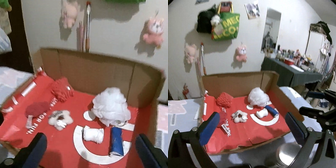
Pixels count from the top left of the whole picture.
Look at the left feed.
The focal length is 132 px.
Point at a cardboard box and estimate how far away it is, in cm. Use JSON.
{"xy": [102, 66], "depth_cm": 32.3}
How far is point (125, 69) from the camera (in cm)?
30.3
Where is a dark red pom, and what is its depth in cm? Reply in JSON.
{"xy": [37, 108], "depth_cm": 32.0}
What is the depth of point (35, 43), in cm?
140.4
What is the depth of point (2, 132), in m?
0.274
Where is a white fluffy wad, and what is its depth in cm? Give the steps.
Position in the image: (110, 106)
Endpoints: (98, 118), (126, 99)
Span in pixels = sqrt((126 - 98)^2 + (118 - 99)^2) = 34 px
True span: about 8.2 cm
Depth = focal length * true span / span in pixels = 132 * 8.2 / 34 = 31.8 cm
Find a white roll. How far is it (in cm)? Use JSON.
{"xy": [93, 135], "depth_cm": 27.9}
